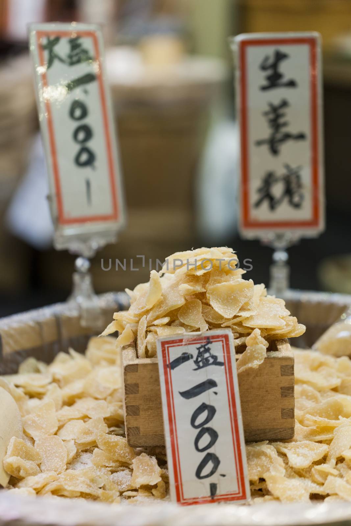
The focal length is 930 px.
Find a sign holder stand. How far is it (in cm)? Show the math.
Location: (77, 148)
Endpoints: (66, 24), (96, 327)
Apparent size = sqrt((96 - 66)^2 + (327 - 24)^2) = 304 px
Physical size ≈ 20.8 cm
Distance = focal length * physical size / apparent size = 930 * 20.8 / 304 = 63.6 cm
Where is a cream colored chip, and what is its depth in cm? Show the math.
Location: (302, 452)
Endpoints: (277, 450), (326, 453)
Apparent size = sqrt((326 - 277)^2 + (453 - 450)^2) = 49 px
Physical size ≈ 2.7 cm
Distance = focal length * physical size / apparent size = 930 * 2.7 / 49 = 51.2 cm
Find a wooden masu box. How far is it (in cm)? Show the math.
Location: (253, 396)
Endpoints: (125, 401), (292, 394)
Apparent size = sqrt((292 - 125)^2 + (401 - 394)^2) = 167 px
Physical size ≈ 9.3 cm
Distance = focal length * physical size / apparent size = 930 * 9.3 / 167 = 51.8 cm
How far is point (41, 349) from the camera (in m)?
0.643
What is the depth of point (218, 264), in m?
0.523
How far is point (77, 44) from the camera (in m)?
0.629
